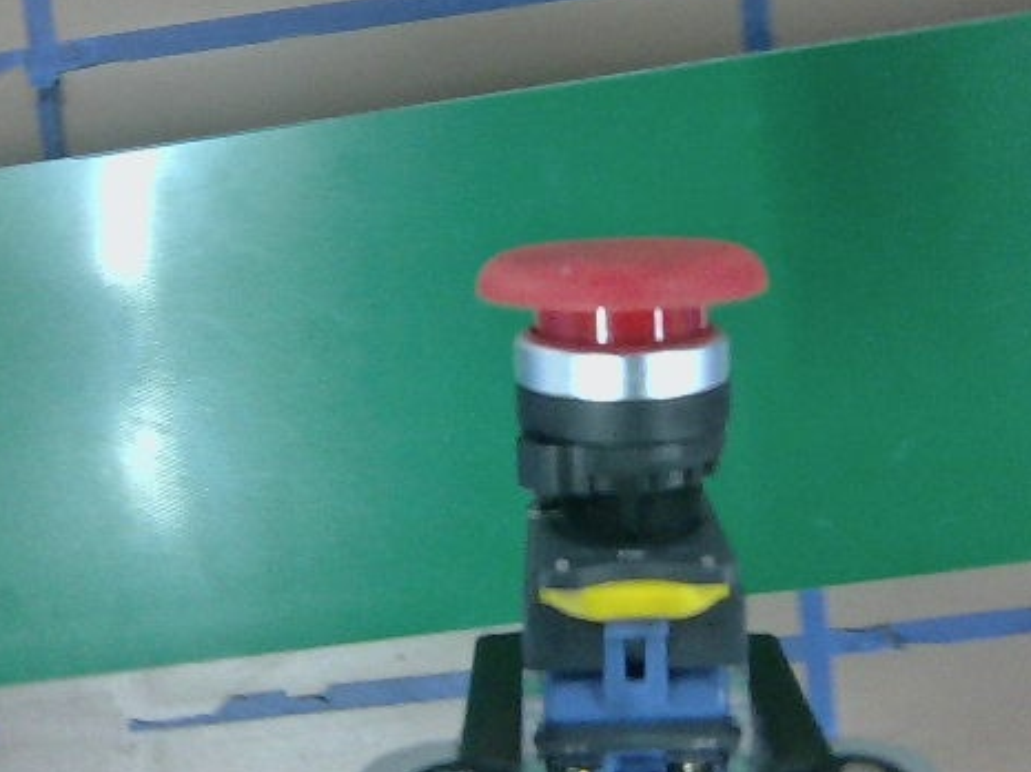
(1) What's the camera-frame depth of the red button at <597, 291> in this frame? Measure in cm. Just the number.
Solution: 13.8
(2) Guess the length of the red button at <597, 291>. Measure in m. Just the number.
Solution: 0.040
